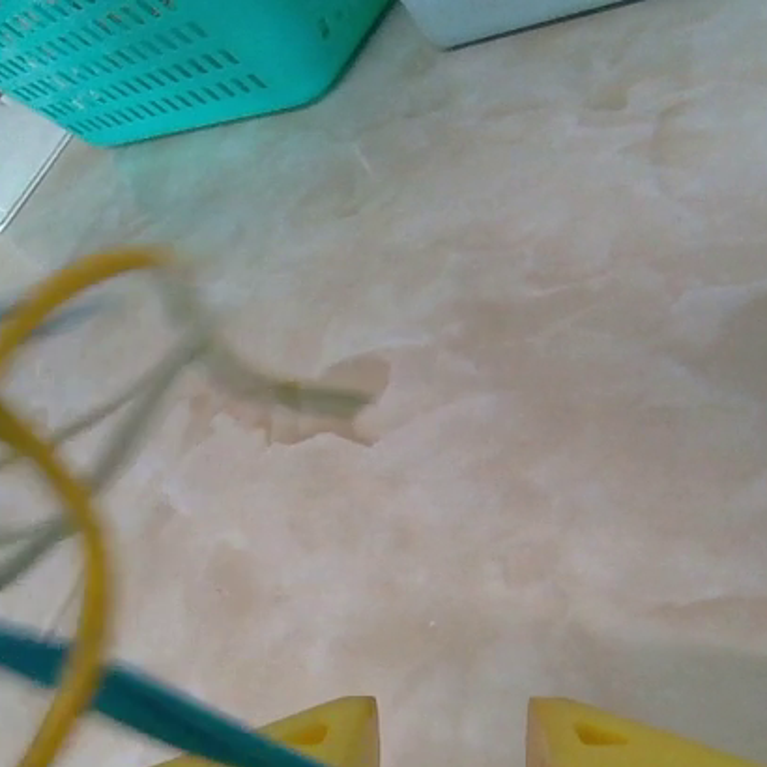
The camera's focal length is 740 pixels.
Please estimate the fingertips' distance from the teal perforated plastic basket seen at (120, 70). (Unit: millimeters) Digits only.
317
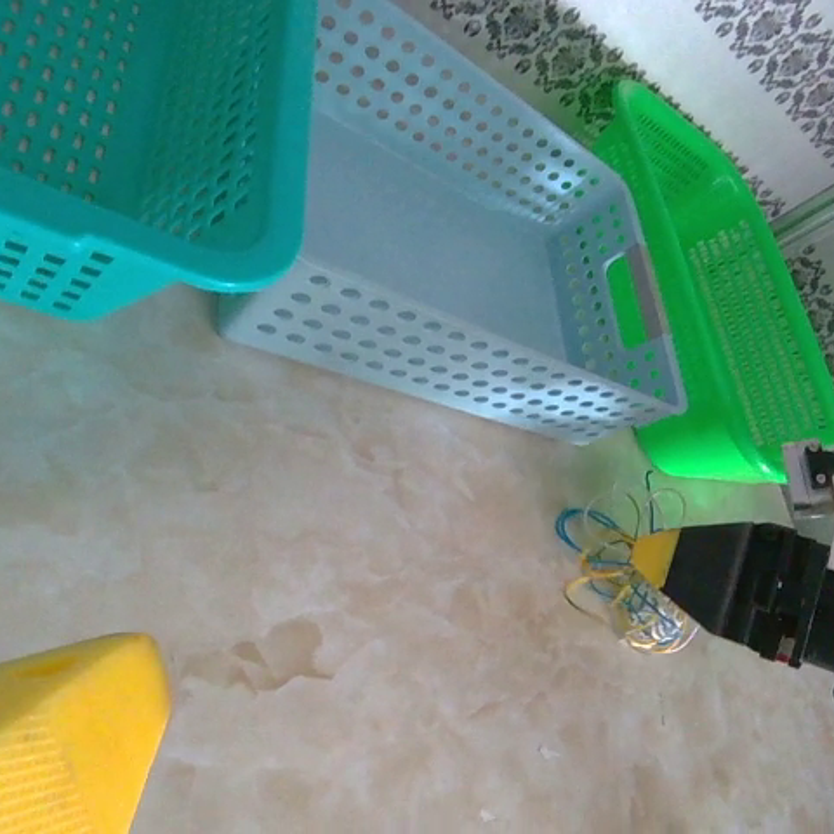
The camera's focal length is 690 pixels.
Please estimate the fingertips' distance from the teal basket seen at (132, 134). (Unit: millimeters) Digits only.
334
